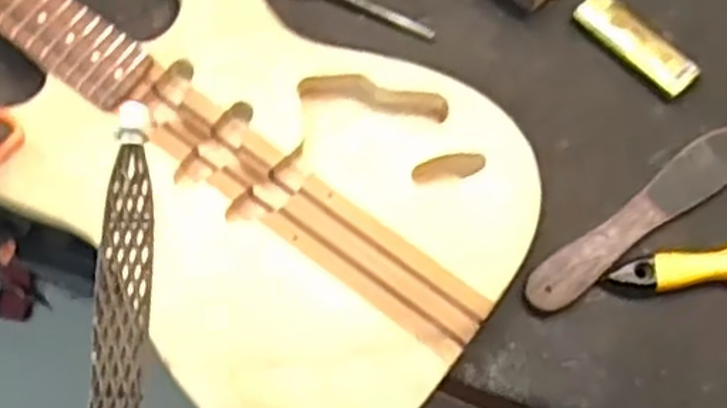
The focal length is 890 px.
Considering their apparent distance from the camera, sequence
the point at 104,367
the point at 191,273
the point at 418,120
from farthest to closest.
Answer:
the point at 418,120, the point at 191,273, the point at 104,367

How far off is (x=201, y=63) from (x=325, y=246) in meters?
0.183

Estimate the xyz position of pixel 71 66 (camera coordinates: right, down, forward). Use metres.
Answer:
(-0.232, -0.110, 0.692)

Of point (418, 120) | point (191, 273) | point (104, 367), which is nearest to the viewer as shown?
point (104, 367)

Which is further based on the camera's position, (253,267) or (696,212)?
(696,212)

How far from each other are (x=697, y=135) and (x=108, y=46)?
1.572 feet

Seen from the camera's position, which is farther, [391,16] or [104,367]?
[391,16]

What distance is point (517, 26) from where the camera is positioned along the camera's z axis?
760 mm

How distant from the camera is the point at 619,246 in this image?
701 mm

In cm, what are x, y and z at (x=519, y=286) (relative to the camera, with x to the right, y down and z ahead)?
(11.8, 6.2, 68.3)

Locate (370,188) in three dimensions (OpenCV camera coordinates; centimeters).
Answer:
(0.5, -1.2, 68.8)

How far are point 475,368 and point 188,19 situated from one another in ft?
1.178

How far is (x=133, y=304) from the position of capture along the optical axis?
0.475 m

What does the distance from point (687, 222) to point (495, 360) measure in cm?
18.9

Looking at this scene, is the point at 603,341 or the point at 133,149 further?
the point at 603,341

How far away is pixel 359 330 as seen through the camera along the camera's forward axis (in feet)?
2.123

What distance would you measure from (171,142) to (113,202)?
21.0 centimetres

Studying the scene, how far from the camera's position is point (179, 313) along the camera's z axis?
62.9 centimetres

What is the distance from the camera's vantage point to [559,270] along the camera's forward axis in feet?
2.280

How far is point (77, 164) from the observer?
67.3cm

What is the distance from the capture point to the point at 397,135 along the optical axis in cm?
70.7

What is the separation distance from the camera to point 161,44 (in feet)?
2.318

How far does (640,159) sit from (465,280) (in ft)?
0.624
